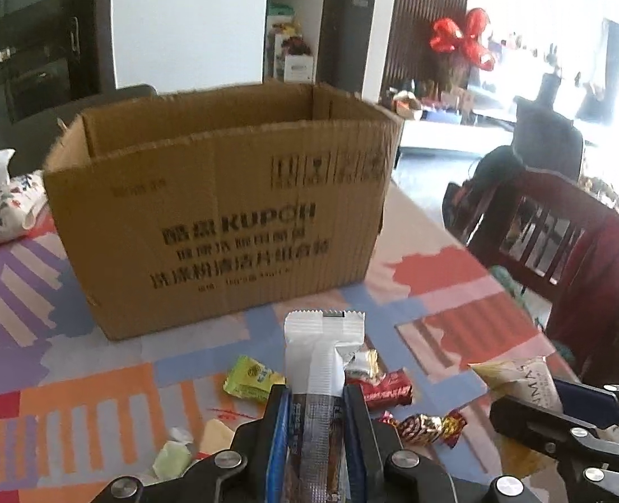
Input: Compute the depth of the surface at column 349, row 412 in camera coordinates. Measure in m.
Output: 0.095 m
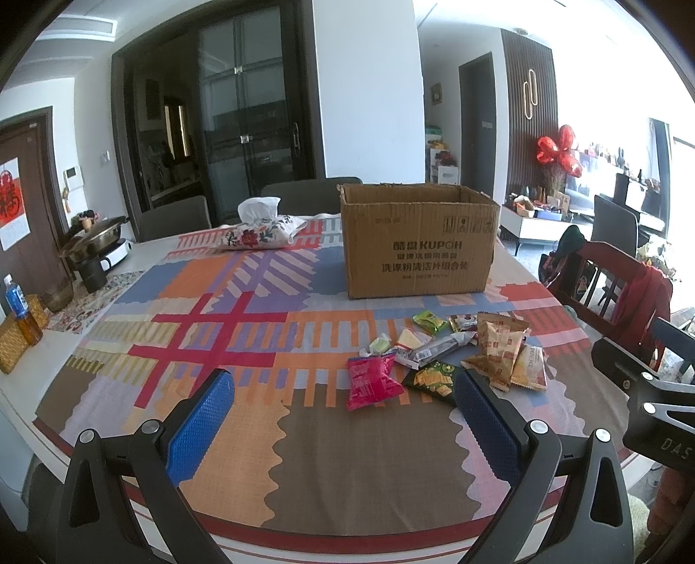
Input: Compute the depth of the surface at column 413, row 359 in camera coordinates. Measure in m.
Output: 0.269 m
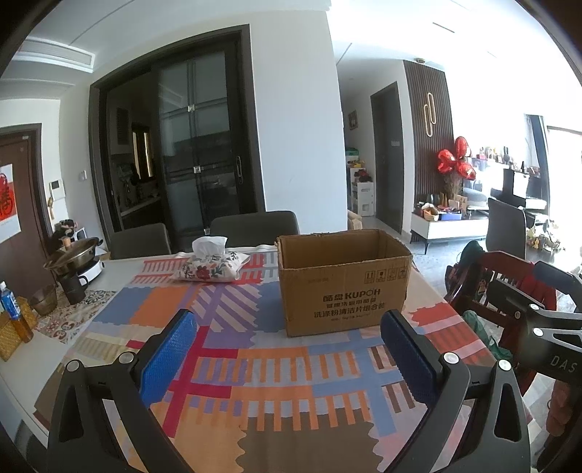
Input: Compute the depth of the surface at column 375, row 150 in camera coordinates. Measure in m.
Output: 3.182 m
